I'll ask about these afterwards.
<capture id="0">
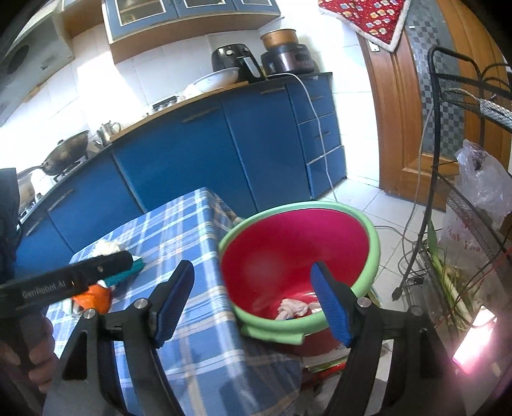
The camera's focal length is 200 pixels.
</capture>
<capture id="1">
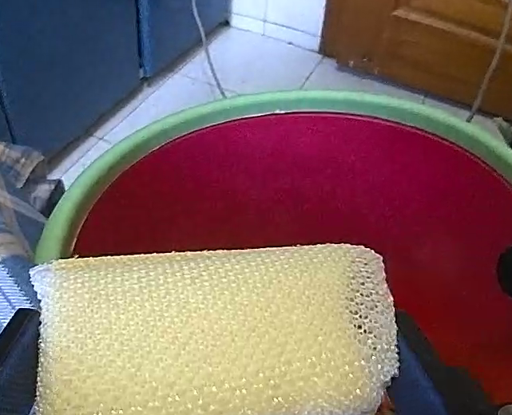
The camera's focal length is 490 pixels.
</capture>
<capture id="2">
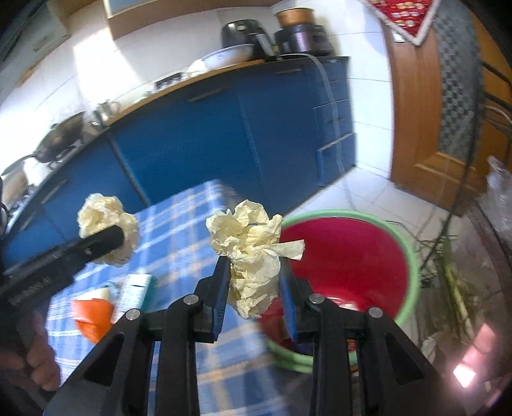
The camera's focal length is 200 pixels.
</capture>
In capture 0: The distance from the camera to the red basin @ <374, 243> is twenty-one centimetres.
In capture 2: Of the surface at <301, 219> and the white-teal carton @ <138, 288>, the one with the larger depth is the surface at <301, 219>.
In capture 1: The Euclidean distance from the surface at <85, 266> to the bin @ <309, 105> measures twenty-one centimetres.
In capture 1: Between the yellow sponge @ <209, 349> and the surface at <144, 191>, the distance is seventeen centimetres.
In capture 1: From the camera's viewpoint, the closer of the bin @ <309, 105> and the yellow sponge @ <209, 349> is the yellow sponge.
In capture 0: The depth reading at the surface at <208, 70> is one hundred five centimetres.
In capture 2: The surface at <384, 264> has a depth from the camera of twenty-six centimetres.
